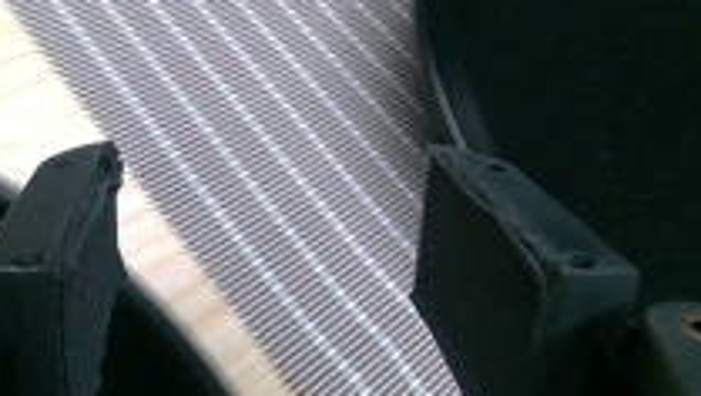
I'd like to know the distance between the spot at (x=48, y=41) and the spot at (x=347, y=5). Answer in cm. Answer in JSON.
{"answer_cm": 9.8}
Tell me the distance from the camera to the spot at (x=276, y=276). Answer in cm. Answer in JSON.
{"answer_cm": 17.4}
How far back from the lens is the spot at (x=642, y=260)? Answer in cm. Answer in JSON.
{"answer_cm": 22.0}
From the camera's point of view, is the spot at (x=293, y=243) or the spot at (x=88, y=263) farther away? Answer in JSON.
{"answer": "spot at (x=293, y=243)"}
Please tell me the depth of the spot at (x=347, y=5) as seen from the camera. Answer in cm. Answer in JSON.
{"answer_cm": 23.7}
how far is the spot at (x=293, y=243) from the spot at (x=88, y=263) in real life
Answer in cm. Answer in JSON.
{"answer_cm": 10.4}
